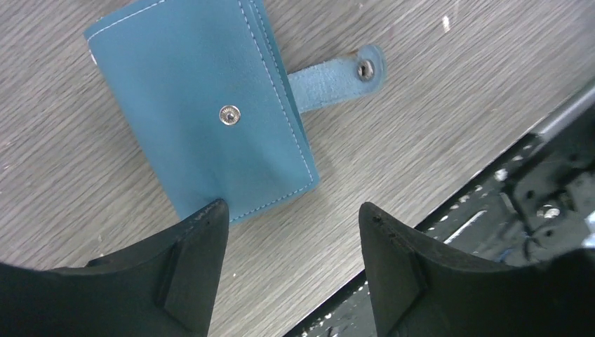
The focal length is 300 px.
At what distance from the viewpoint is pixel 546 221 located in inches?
8.53

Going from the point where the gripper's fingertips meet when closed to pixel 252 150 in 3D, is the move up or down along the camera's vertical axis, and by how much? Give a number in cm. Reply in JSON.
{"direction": "up", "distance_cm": 2.7}

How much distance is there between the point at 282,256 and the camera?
18.7 cm

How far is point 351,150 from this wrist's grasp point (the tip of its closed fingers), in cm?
5.5

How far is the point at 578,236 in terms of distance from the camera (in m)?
0.23

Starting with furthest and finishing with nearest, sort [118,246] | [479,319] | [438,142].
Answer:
[438,142]
[118,246]
[479,319]

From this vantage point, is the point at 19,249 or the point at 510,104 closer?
the point at 19,249

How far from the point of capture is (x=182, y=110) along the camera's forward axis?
0.13m

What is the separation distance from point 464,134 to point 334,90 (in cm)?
9.7

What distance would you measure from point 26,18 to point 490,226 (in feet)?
0.96

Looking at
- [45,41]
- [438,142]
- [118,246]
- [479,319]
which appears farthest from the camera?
[438,142]

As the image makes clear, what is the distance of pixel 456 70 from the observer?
18.3cm

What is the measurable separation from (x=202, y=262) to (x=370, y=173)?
0.12 metres

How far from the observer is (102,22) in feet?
0.37

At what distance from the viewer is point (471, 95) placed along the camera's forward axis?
190 millimetres

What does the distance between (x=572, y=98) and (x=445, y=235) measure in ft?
0.42

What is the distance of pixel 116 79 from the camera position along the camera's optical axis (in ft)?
0.40

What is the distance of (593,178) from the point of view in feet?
0.69

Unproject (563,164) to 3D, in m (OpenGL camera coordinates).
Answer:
(0.185, 0.004, -0.208)

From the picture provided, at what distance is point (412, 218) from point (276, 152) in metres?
0.11

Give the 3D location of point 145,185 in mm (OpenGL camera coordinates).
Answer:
(-80, -8, -159)

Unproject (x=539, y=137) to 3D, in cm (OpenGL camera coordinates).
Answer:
(16.9, 2.3, -20.8)

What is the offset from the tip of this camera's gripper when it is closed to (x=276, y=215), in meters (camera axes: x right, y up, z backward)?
(-0.010, -0.009, -0.030)

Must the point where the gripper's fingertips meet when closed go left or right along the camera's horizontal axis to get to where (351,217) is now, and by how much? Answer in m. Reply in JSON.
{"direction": "right", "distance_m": 0.036}

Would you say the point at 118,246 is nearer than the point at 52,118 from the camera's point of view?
No

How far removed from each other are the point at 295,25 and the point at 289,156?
6.9 centimetres

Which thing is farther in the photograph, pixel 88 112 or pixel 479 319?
pixel 88 112
